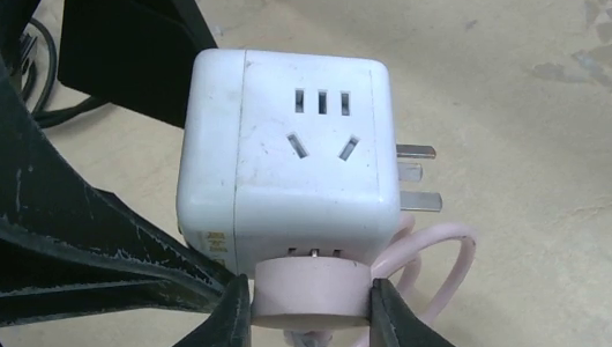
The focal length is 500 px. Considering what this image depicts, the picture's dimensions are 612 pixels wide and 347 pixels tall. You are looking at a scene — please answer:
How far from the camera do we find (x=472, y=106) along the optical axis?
1.048ft

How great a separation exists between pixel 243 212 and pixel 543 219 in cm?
22.0

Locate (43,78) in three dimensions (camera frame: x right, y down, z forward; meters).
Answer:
(-0.206, -0.075, 0.402)

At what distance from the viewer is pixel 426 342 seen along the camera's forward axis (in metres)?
0.09

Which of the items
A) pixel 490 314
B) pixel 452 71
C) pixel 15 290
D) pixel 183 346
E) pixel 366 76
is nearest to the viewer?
pixel 183 346

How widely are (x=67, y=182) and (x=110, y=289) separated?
53 millimetres

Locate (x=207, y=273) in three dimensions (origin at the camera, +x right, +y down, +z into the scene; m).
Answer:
(-0.028, 0.028, 0.142)

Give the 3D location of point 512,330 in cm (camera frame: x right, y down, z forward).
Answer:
(11.1, 8.4, 26.3)

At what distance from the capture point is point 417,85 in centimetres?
33.5

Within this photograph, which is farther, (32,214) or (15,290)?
(15,290)

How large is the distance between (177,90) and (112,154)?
211 mm

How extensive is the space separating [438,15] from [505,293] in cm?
19.6

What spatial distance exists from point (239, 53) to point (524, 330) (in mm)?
215

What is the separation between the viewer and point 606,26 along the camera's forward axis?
12.72 inches

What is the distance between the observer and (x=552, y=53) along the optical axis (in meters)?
0.32

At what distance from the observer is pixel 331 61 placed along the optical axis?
0.479ft

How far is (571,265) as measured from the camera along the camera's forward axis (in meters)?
0.27

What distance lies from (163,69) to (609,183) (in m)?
0.25

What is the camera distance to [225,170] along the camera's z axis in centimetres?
12.8

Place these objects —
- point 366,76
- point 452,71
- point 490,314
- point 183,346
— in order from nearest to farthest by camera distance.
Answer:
point 183,346 → point 366,76 → point 490,314 → point 452,71

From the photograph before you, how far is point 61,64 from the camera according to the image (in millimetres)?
172

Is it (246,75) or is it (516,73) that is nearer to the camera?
(246,75)
